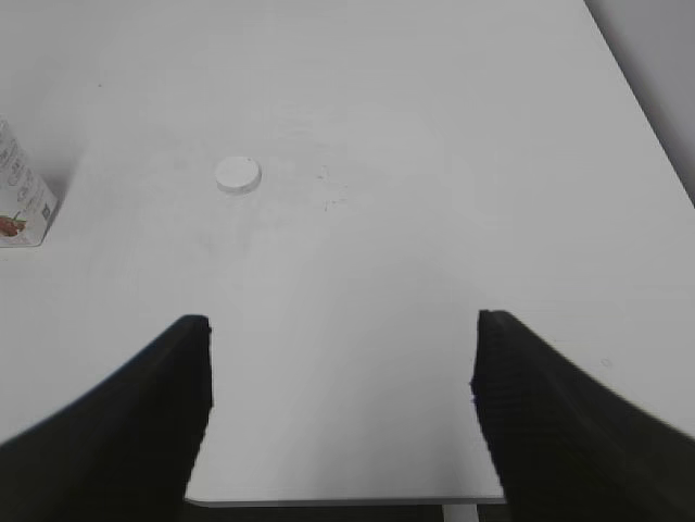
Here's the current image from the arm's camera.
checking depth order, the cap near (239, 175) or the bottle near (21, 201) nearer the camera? The bottle.
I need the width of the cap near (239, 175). Approx. 4.1 cm.
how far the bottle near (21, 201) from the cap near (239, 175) Approx. 16.8 cm.
